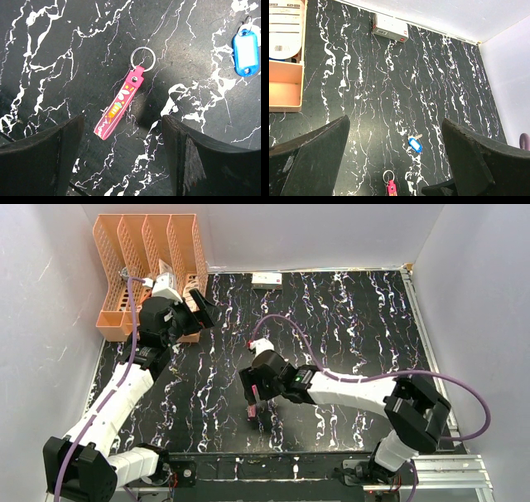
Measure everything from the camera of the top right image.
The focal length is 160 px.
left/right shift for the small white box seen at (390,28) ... Left 2.0 centimetres
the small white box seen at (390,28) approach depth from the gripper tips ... 39.1 centimetres
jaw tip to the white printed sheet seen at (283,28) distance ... 32.3 centimetres
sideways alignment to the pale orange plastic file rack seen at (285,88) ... Left 22.6 centimetres
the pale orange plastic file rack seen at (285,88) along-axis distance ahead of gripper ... 14.2 centimetres
